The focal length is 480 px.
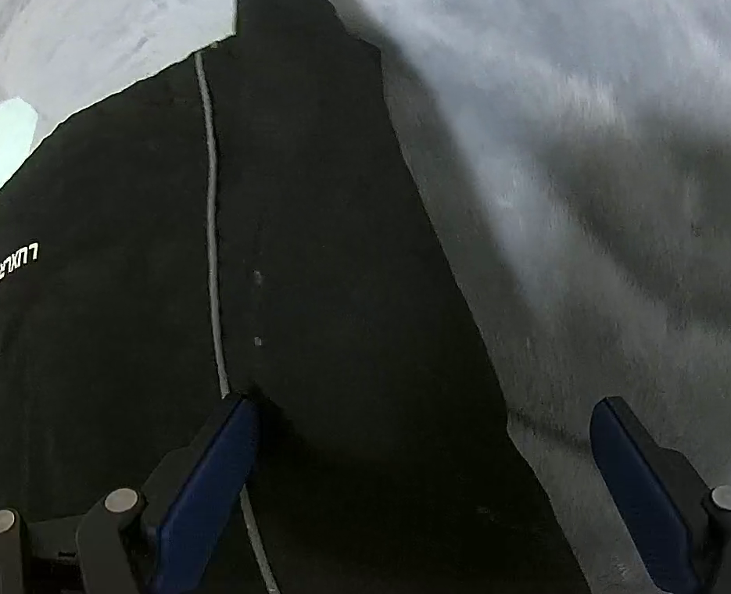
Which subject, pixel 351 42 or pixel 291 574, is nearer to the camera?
pixel 291 574

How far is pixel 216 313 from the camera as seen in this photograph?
145 millimetres

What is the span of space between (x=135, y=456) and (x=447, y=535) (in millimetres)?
106

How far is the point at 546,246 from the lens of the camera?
154 millimetres

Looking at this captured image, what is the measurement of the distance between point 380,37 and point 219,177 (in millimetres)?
93

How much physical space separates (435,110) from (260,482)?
0.467ft

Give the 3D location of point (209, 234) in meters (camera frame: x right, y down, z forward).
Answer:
(-0.053, -0.020, 0.155)

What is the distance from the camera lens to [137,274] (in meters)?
0.165

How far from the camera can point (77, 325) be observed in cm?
17.0

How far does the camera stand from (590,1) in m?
0.144

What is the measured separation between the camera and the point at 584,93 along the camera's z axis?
5.77 inches

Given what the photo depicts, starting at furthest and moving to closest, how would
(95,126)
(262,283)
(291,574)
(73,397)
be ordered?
(95,126) > (73,397) > (262,283) > (291,574)

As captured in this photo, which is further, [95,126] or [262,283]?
[95,126]

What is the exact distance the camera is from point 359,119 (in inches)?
5.62

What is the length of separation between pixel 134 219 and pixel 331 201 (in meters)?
0.090

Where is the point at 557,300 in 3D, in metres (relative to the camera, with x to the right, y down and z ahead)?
(0.063, 0.002, 0.151)

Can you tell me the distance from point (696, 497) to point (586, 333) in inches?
3.35

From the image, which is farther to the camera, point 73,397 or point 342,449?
point 73,397

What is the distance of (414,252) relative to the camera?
133 millimetres

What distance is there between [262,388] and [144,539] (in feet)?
0.214

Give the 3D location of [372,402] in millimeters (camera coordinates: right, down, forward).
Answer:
(1, 28, 125)

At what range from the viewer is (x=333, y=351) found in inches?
5.08

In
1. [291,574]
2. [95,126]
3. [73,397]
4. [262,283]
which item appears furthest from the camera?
[95,126]
